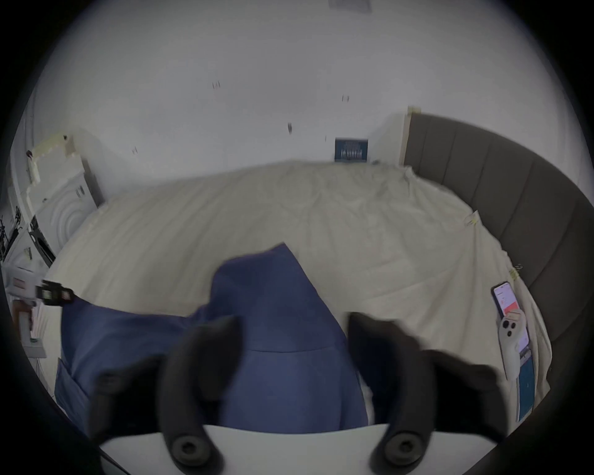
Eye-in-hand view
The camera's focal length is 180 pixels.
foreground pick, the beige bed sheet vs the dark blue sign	beige bed sheet
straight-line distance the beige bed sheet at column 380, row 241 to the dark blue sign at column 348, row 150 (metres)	0.673
